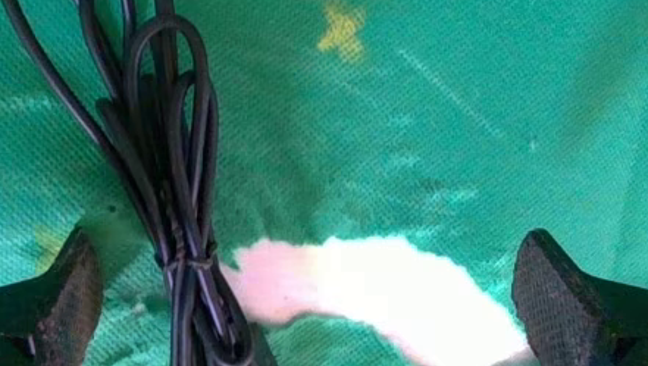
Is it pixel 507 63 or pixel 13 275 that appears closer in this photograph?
pixel 13 275

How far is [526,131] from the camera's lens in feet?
0.613

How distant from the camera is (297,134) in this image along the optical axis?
0.166 metres

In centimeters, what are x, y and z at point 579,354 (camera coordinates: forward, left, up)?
(12.2, -4.7, -3.2)

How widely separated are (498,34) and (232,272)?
96mm

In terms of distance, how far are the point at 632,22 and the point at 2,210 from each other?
0.178m

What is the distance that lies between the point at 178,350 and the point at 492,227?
0.096 meters

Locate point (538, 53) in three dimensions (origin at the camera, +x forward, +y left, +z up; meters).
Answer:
(0.184, -0.058, 0.035)

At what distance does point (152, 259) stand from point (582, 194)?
126 mm

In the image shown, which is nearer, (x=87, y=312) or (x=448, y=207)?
(x=87, y=312)

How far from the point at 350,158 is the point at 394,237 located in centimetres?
2.6

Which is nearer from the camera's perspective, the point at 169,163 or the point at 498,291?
the point at 169,163

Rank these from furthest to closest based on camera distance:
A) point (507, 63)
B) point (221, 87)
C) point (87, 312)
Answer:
1. point (507, 63)
2. point (221, 87)
3. point (87, 312)

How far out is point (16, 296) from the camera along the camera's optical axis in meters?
0.114

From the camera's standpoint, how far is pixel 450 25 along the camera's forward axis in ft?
0.572

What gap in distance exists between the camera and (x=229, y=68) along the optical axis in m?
0.157

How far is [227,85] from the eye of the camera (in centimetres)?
15.8

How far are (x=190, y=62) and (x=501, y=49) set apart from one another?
8.5 centimetres

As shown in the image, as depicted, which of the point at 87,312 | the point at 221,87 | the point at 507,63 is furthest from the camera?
the point at 507,63

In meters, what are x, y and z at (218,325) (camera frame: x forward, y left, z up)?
(0.146, 0.025, -0.033)

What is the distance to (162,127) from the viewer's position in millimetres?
143

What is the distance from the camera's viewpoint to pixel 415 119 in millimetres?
175

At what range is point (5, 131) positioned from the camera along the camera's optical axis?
5.62 inches
